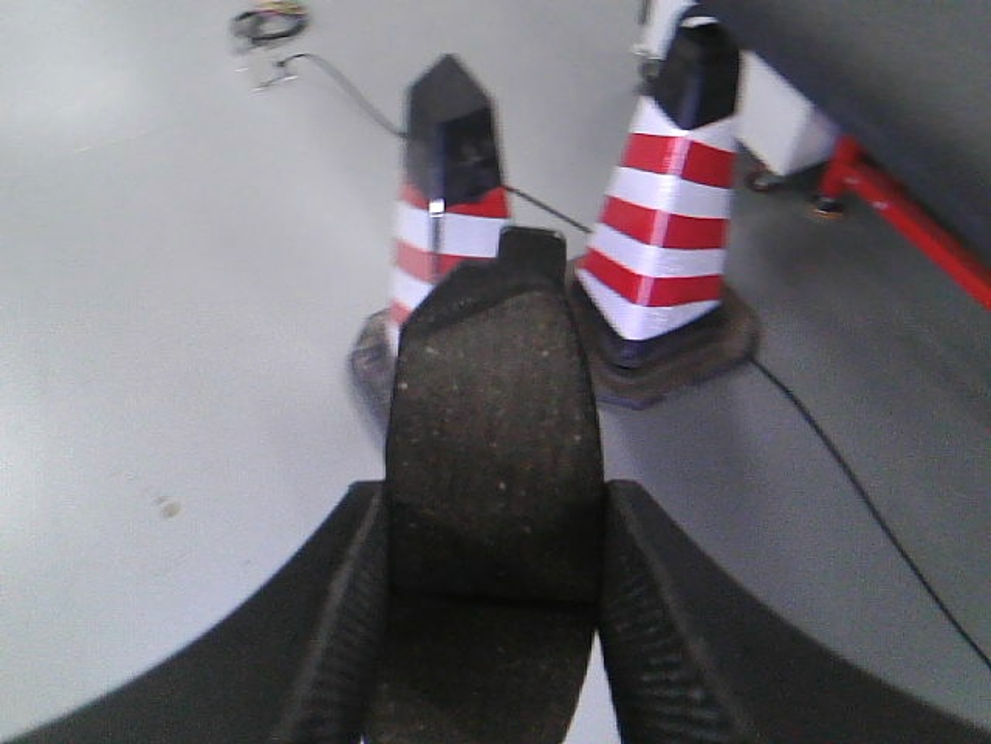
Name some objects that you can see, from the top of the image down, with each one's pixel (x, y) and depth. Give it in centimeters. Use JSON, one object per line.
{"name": "red white striped post", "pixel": [452, 203], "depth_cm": 101.2}
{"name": "red white striped post", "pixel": [655, 310], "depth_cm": 133.3}

